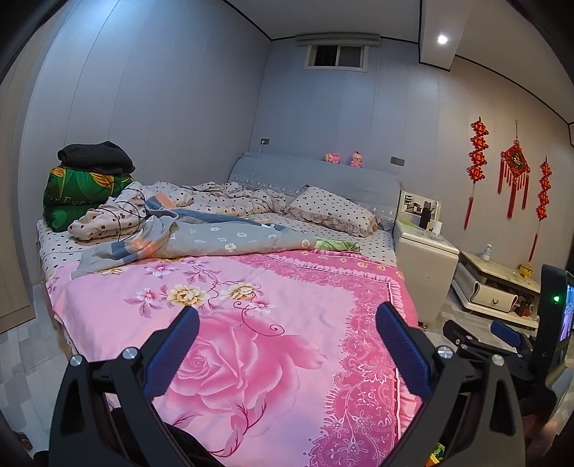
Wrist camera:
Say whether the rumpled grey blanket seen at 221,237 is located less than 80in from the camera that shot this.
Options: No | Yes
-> Yes
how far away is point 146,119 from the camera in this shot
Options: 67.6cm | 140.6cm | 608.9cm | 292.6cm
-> 140.6cm
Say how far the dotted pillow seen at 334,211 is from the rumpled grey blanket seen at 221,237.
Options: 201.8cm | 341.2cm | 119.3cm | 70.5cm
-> 119.3cm
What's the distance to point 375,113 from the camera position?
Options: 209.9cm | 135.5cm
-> 209.9cm
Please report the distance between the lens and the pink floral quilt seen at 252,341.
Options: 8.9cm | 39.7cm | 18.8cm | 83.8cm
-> 39.7cm
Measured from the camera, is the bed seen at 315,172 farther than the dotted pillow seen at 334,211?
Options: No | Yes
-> Yes
